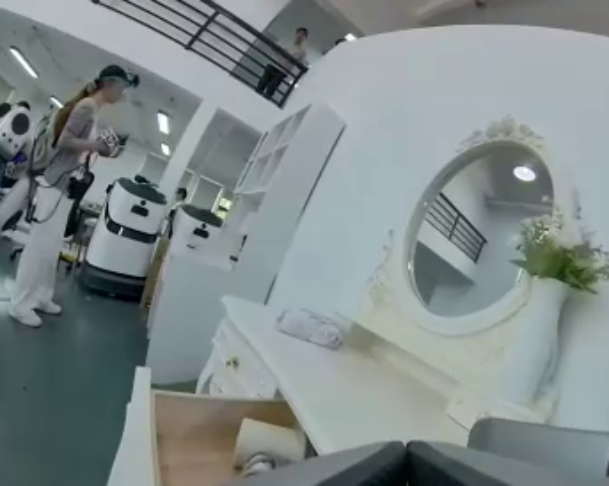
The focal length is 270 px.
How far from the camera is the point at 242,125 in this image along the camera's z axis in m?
3.846

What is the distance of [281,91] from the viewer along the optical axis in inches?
159.27

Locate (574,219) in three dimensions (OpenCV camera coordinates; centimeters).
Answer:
(42.5, -6.7, 29.7)

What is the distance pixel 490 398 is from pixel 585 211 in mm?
519

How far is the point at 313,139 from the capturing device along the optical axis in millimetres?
1705

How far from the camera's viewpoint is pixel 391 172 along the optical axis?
112.5 centimetres

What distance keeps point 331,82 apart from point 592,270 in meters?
2.848

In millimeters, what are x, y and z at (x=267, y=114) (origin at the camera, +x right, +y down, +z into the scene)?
(-582, -1794, 3886)

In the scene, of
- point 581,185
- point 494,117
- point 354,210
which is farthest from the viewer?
point 354,210

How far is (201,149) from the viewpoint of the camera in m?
4.056

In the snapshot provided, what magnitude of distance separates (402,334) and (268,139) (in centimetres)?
196.6

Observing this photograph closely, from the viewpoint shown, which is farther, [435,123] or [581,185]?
[435,123]

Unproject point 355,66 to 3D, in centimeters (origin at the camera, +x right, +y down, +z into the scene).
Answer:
(35.0, -158.9, 226.9)

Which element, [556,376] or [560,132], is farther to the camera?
[560,132]

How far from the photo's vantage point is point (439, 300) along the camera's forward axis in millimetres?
691

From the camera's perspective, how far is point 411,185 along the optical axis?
0.985 metres

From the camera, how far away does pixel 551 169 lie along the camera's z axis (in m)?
0.497

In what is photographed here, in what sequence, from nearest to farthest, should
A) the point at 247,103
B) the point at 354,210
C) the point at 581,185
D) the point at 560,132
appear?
the point at 581,185, the point at 560,132, the point at 354,210, the point at 247,103

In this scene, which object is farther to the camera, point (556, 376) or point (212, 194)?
point (212, 194)

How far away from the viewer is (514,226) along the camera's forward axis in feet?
1.905

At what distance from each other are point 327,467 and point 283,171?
1.670m

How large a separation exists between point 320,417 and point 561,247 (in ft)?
1.520

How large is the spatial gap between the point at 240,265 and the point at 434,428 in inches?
55.01
